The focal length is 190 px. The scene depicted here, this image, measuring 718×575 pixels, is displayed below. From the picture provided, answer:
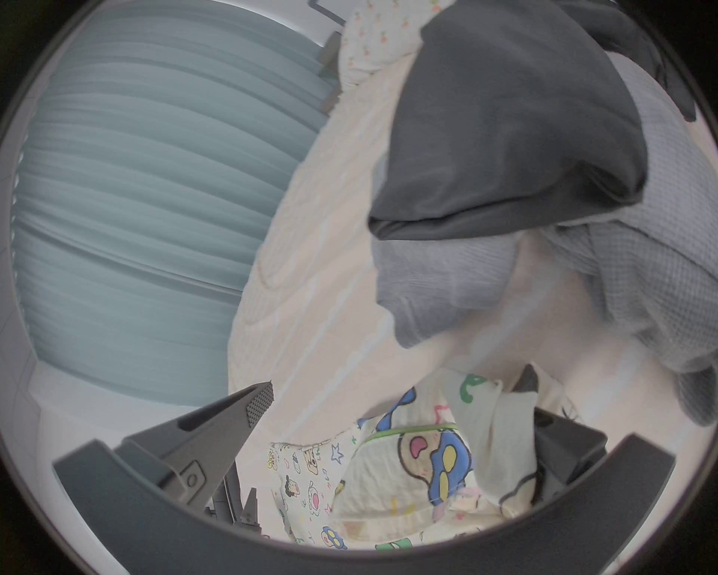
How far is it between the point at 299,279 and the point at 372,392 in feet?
0.883

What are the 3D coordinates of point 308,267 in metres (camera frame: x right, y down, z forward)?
(-0.092, -0.037, 0.352)

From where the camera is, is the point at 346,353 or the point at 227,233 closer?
the point at 346,353

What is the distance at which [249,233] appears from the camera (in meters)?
1.112

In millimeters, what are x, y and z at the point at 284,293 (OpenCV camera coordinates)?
(-167, 14, 422)

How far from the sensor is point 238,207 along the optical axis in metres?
1.001

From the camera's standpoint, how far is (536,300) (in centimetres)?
9.0

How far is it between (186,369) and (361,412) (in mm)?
2048

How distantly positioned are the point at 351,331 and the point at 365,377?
0.182 feet

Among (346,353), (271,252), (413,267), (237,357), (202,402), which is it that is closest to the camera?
(413,267)

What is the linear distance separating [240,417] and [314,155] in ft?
2.634

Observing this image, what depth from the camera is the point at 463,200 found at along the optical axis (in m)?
0.066

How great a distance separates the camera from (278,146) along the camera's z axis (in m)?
0.924

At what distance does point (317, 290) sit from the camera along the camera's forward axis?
12.04 inches

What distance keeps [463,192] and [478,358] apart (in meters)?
0.102

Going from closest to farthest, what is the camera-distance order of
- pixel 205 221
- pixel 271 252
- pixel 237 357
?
pixel 271 252 → pixel 237 357 → pixel 205 221

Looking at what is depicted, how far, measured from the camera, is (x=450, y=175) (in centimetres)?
6.5

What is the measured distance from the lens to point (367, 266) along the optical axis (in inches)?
8.81

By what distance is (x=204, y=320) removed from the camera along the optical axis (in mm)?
1222

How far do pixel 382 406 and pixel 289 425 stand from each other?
235 mm

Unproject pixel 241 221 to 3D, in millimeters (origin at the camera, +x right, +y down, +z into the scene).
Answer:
(-728, -407, 1051)

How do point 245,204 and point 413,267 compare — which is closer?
point 413,267

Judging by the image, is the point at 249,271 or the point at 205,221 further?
the point at 249,271
